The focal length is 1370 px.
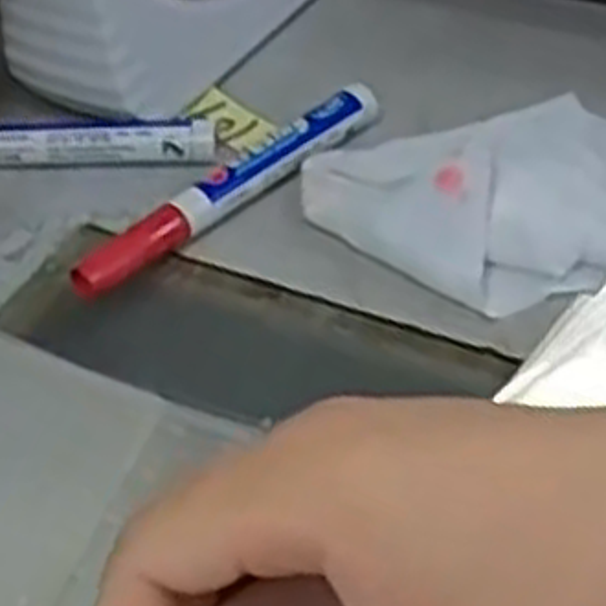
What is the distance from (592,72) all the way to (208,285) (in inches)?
7.97

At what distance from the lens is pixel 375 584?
10.77 inches

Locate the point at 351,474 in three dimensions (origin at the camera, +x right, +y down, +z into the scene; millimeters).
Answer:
(9, 33, 272)

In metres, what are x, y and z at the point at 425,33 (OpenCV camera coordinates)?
(0.054, -0.119, 0.601)

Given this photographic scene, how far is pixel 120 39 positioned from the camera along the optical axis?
50.5 centimetres

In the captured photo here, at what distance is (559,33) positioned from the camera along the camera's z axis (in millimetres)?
594

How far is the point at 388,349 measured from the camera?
44.2cm

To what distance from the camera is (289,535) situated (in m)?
0.28

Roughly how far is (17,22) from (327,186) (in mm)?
134

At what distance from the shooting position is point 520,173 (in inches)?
18.88

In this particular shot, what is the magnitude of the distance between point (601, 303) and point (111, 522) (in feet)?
0.51

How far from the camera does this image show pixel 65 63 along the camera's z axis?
1.688 feet

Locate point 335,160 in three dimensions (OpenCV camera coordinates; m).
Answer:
(0.012, -0.053, 0.506)

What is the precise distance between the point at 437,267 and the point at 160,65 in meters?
0.14

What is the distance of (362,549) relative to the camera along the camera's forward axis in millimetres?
273

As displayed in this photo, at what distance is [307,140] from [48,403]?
15.4cm

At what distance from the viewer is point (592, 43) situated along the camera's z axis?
58.8 centimetres

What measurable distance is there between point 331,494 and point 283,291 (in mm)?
202
